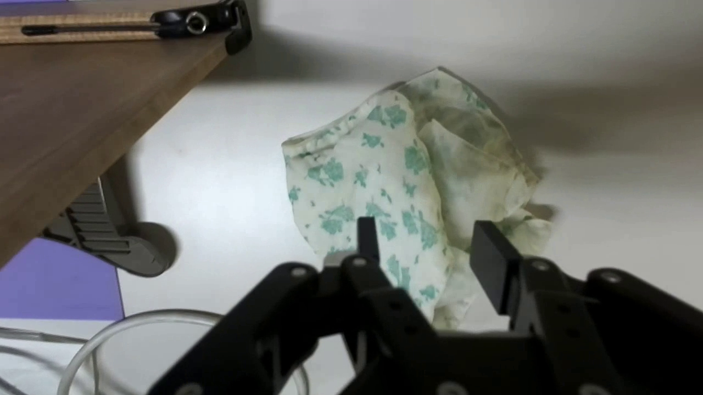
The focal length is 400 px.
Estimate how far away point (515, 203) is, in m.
0.266
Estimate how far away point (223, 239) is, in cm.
31.5
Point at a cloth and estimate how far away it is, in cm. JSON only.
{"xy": [413, 163], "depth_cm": 22.9}
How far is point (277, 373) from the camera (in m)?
0.100
